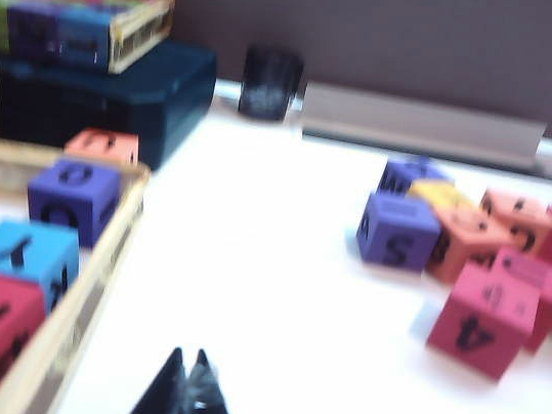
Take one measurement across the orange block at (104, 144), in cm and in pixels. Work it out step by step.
True size ≈ 5.9 cm
Edge pixels: (72, 140), (138, 149)
Size in pixels = √((138 - 72)² + (149 - 140)²) = 67 px
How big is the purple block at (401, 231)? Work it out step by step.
True size ≈ 6.5 cm
Edge pixels: (360, 223), (437, 239)
Size in pixels = √((437 - 360)² + (239 - 223)²) = 79 px
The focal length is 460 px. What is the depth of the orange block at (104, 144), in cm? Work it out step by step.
Distance = focal length × true size / size in pixels = 460 × 5.9 / 67 = 40.5 cm
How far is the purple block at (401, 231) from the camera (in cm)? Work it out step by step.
Distance = focal length × true size / size in pixels = 460 × 6.5 / 79 = 37.8 cm
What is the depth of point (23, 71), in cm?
44.6
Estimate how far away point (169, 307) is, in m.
0.324
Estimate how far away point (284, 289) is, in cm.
36.0
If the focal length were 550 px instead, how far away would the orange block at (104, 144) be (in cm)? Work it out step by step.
Distance = focal length × true size / size in pixels = 550 × 5.9 / 67 = 48.4 cm
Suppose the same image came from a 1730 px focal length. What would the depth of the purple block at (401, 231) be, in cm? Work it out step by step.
Distance = focal length × true size / size in pixels = 1730 × 6.5 / 79 = 142.3 cm
